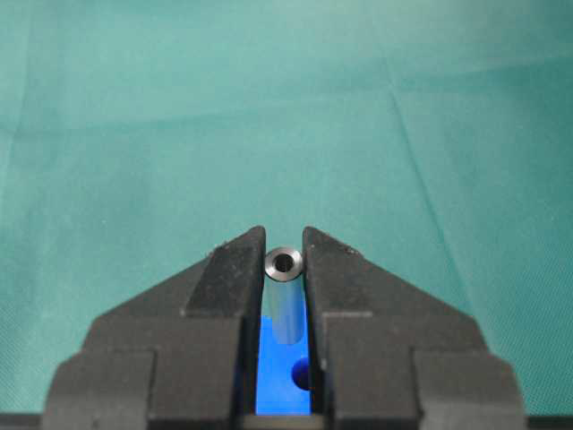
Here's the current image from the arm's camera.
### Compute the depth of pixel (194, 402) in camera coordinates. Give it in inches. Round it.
around 3 inches

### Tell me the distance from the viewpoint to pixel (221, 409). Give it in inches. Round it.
around 3 inches

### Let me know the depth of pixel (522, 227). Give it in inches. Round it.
around 12 inches

